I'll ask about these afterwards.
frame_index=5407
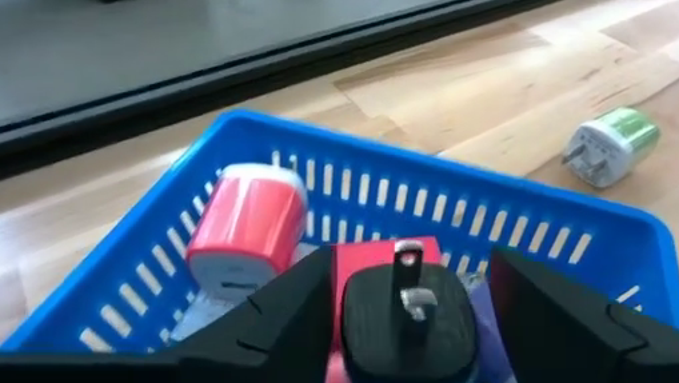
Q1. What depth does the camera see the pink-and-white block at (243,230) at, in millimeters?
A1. 128 millimeters

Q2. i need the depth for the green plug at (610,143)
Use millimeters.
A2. 196 millimeters

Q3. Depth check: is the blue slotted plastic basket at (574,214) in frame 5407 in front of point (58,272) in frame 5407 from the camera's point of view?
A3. yes

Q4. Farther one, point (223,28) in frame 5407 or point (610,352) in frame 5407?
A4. point (223,28) in frame 5407

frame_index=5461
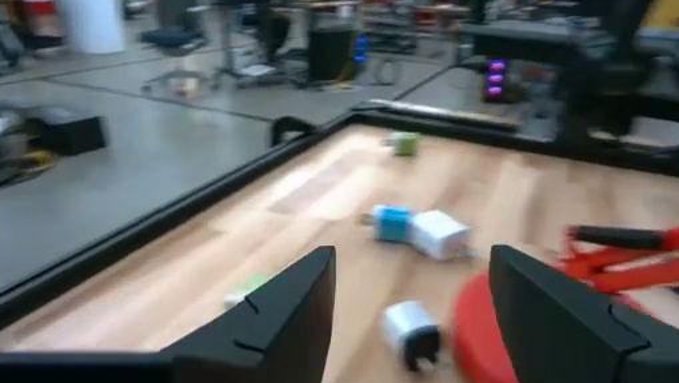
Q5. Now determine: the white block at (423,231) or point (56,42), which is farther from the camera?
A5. point (56,42)

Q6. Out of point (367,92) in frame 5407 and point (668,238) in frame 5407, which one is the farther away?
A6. point (367,92) in frame 5407

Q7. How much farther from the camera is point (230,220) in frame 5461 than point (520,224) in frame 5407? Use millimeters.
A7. 300 millimeters

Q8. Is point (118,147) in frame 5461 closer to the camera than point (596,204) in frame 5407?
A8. no

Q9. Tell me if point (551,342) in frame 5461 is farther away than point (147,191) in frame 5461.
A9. no

